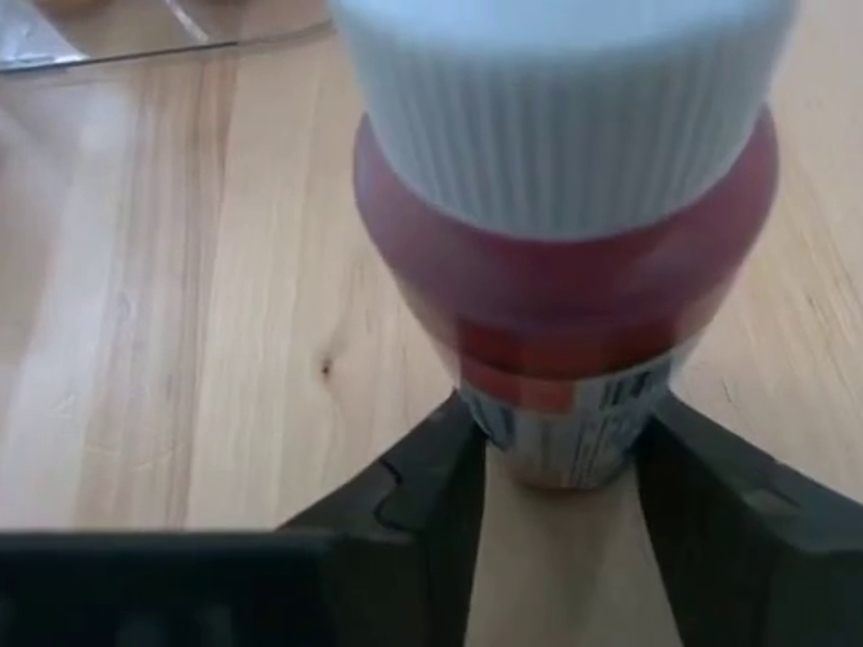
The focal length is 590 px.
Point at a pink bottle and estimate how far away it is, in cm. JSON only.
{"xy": [567, 180], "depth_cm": 4.2}
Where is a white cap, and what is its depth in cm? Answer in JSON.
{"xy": [567, 108], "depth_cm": 3.7}
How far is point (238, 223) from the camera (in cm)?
14.7
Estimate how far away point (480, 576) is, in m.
0.105
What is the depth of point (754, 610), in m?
0.070
